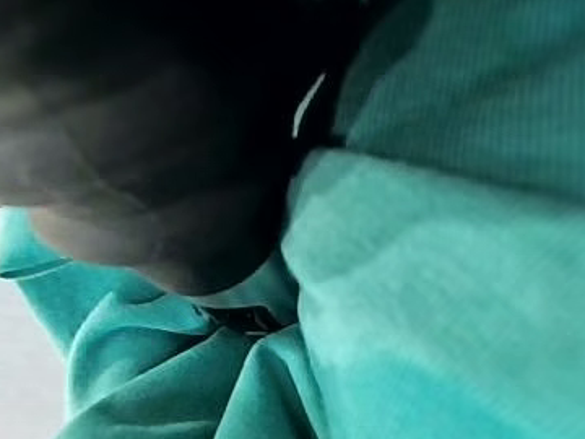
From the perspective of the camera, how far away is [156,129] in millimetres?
79

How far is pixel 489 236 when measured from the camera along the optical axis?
0.076m

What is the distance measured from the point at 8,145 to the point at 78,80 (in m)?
0.016

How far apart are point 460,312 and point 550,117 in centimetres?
3.1

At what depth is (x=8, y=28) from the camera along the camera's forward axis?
6.3cm

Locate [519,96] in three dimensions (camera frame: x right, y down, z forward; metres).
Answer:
(0.033, -0.018, 0.079)

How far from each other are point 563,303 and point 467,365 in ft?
0.051

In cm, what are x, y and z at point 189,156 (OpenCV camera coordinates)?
(-1.7, -1.0, 8.4)

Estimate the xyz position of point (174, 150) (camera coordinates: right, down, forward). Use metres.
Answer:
(-0.018, -0.011, 0.082)

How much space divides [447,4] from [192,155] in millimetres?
46

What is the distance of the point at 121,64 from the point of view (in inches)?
2.79

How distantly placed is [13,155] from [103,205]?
0.015 metres

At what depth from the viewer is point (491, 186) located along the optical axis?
0.078 meters

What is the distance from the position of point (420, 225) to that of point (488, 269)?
1.2cm

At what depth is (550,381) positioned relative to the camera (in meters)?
0.070

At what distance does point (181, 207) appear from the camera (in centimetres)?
8.9

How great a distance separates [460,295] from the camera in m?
0.076

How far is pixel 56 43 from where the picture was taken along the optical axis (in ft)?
0.216
